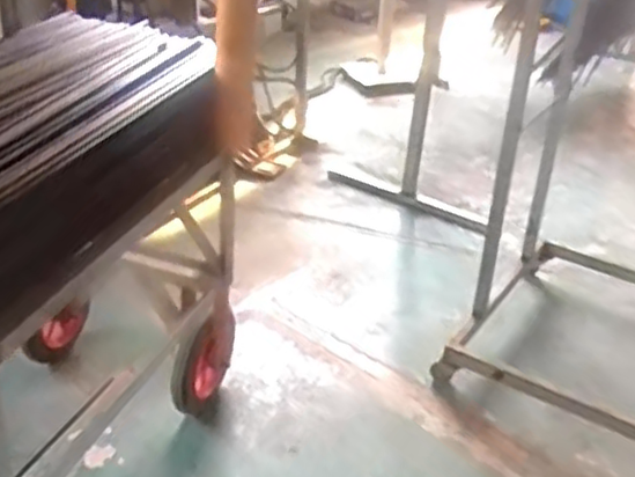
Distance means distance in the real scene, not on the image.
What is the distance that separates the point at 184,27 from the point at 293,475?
156.0 cm

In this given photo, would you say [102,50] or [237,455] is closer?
[102,50]

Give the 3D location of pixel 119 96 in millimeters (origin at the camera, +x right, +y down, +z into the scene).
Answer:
(-381, -273, 1515)

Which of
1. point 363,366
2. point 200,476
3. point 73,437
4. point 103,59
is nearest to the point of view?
point 73,437

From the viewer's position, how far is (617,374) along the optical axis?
2368mm

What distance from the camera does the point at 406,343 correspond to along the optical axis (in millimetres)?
2396

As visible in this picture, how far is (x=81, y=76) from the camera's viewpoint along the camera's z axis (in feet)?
5.162

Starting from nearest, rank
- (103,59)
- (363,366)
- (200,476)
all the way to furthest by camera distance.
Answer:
(103,59) < (200,476) < (363,366)

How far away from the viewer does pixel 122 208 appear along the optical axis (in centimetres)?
151.8

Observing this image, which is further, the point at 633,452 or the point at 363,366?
the point at 363,366

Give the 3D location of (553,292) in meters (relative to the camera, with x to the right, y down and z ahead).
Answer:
(0.802, 0.183, 2.688)

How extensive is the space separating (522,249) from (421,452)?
3.081 ft

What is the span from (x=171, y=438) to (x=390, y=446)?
1.856 feet

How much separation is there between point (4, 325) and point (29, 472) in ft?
1.154

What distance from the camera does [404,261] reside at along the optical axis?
112.45 inches

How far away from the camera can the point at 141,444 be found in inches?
77.00

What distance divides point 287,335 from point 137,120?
1.061 m

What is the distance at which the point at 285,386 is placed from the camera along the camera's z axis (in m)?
2.225

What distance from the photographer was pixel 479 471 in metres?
2.013

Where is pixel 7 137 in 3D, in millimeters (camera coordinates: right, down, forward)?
(-541, -177, 1372)

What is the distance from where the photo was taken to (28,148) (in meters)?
1.354

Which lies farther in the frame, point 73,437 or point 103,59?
point 103,59

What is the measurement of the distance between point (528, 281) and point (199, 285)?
48.59 inches
